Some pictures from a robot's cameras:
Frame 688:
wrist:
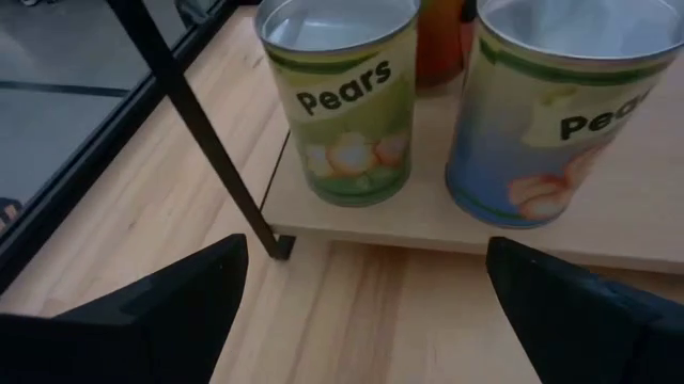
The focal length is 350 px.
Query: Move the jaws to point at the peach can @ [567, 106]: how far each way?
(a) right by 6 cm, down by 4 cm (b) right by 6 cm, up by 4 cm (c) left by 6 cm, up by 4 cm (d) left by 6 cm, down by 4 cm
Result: b
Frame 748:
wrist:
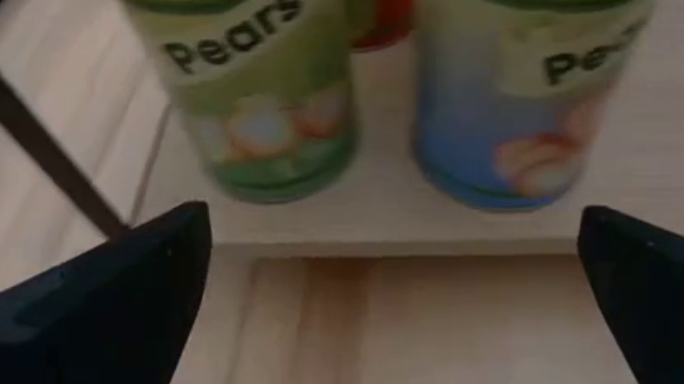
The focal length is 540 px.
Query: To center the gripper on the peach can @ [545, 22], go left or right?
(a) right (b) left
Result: a
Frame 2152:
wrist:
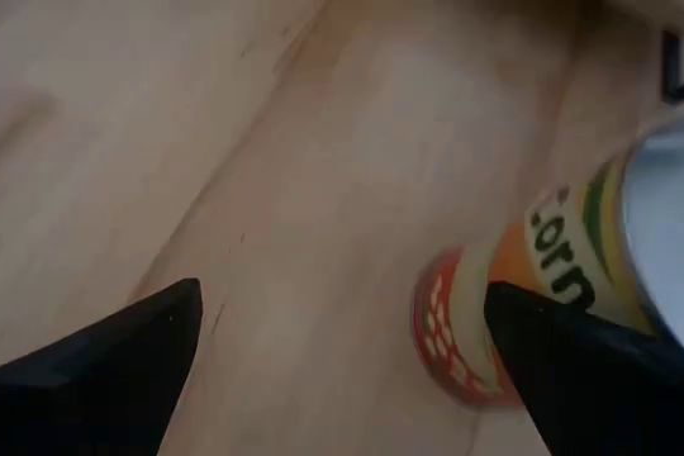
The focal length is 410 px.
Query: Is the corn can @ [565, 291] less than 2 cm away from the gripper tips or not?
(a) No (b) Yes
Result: a
